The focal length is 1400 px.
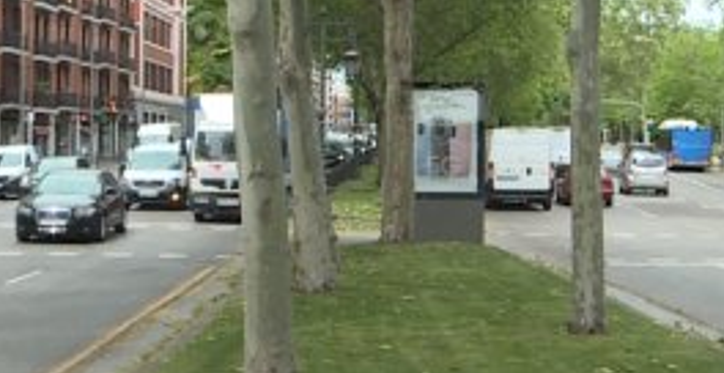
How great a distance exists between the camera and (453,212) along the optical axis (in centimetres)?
2449

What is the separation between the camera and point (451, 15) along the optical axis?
47046mm

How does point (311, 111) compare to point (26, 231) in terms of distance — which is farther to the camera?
point (26, 231)

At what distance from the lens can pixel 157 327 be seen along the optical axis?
1459 centimetres

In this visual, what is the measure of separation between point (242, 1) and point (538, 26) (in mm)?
50033

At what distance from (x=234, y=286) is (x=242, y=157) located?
351 inches

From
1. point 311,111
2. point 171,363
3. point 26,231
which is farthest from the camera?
point 26,231

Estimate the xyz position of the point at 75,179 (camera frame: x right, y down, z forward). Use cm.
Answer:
(-584, -14, 2851)

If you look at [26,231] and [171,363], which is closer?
[171,363]

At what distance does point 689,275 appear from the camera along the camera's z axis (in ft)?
71.4

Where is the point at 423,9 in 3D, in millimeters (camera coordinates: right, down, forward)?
(2044, -5859, 46169)

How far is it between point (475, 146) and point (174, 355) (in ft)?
42.4

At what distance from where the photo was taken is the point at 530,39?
186 feet

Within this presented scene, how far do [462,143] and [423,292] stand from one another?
27.2ft

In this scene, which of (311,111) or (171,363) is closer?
(171,363)

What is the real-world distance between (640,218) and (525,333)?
88.5ft

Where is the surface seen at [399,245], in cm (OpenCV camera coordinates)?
(61, 97, 2308)

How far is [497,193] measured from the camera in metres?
43.3

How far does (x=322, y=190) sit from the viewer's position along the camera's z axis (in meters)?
15.8

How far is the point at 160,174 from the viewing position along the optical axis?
134 ft

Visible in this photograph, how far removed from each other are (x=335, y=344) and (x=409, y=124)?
35.6 feet

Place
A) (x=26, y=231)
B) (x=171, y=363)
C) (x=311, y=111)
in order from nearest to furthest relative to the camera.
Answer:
(x=171, y=363) → (x=311, y=111) → (x=26, y=231)

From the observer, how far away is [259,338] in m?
9.53
